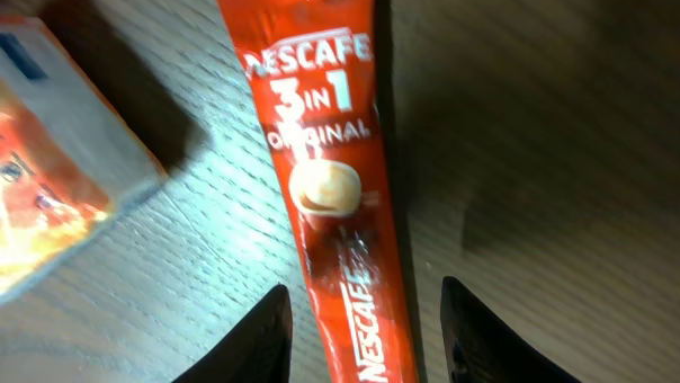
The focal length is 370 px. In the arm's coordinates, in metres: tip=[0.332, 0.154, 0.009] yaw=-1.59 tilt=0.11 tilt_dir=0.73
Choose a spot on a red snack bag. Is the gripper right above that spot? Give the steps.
Red snack bag: pixel (298, 18)
Where the gripper would land: (358, 298)
Offset right in the picture ~ -0.012 m
Offset up in the picture ~ 0.071 m
Picture right, in the arm's axes = (cos(yaw), sin(yaw)) = (cos(-1.59), sin(-1.59)) = (-0.019, -1.000)
Picture up, in the arm's axes = (-sin(yaw), cos(yaw)) = (1.000, -0.019)
Move = offset right * picture right + offset up * picture up = -0.012 * (-0.019, -1.000) + 0.071 * (1.000, -0.019) = (0.071, 0.011) m
New position = tip + move = (0.332, 0.154) + (0.071, 0.011) = (0.403, 0.165) m
Distance to move = sqrt(0.071**2 + 0.011**2) = 0.072 m
Lined up (within 0.02 m)? 0.072 >= 0.02, so no
